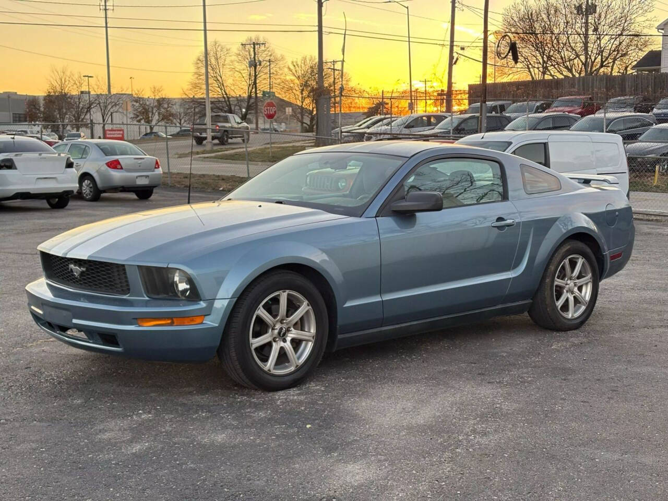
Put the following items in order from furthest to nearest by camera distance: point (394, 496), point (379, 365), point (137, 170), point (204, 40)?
point (204, 40) > point (137, 170) > point (379, 365) > point (394, 496)

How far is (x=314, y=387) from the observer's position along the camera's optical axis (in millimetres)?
5172

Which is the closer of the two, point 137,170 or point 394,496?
point 394,496

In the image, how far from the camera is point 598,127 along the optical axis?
24859 millimetres

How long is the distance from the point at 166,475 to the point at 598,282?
431cm

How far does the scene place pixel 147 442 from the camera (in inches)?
166

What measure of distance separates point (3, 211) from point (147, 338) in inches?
525

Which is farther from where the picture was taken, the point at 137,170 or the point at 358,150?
the point at 137,170

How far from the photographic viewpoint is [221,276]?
15.5ft

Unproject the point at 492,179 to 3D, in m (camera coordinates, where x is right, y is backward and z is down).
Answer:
(1.22, -6.31, -0.54)

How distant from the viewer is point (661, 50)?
204 ft

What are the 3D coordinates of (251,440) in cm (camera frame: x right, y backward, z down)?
(-43, -425, 98)

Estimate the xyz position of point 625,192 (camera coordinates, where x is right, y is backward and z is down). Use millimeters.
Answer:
(4798, -13555, -948)

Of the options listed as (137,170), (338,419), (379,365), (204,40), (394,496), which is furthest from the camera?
(204,40)

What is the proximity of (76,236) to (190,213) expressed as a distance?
75 centimetres

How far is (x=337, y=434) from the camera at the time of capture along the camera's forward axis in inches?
170

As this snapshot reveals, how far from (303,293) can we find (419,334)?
1814 millimetres

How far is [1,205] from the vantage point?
1797 centimetres

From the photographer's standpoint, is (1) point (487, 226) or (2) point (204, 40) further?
(2) point (204, 40)

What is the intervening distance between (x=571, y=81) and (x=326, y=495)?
47901 millimetres

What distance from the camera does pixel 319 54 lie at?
3597cm

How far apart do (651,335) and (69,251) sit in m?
4.44

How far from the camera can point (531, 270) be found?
632 cm
